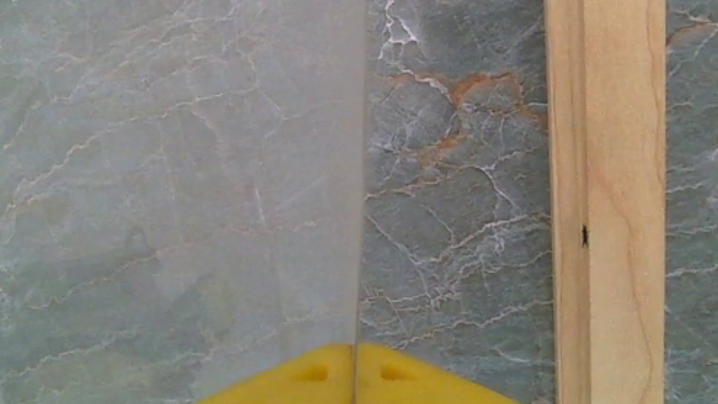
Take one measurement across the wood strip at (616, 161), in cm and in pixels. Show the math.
Real span ≈ 2.3 cm
Endpoints: (551, 161), (663, 161)
Span in pixels = 663 − 551 = 112 px
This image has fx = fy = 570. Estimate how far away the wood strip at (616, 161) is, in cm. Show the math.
Depth = focal length × real span ÷ span in pixels = 570 × 2.3 ÷ 112 = 11.7 cm
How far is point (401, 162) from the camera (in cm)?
13.9
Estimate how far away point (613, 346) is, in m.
0.125
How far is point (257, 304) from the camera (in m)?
0.155
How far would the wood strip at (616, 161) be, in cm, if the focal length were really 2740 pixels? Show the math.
Depth = focal length × real span ÷ span in pixels = 2740 × 2.3 ÷ 112 = 56.3 cm
